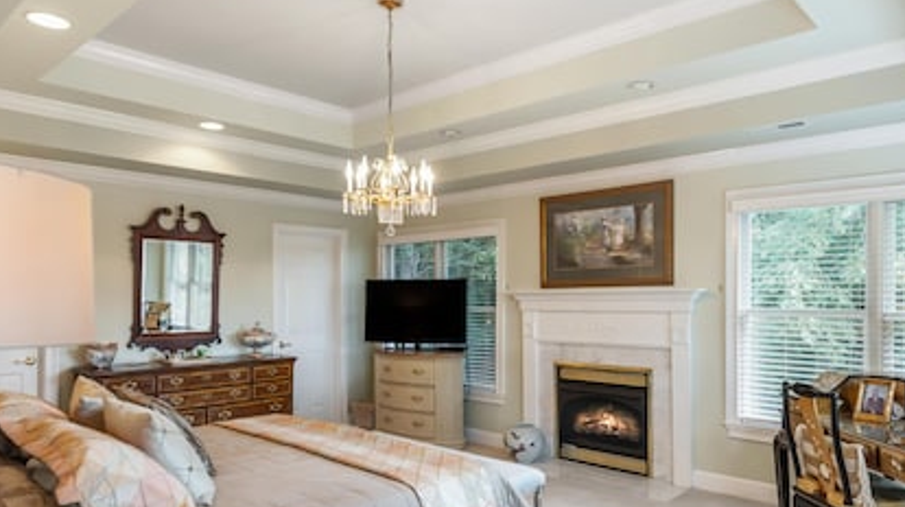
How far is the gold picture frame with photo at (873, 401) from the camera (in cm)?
361.1
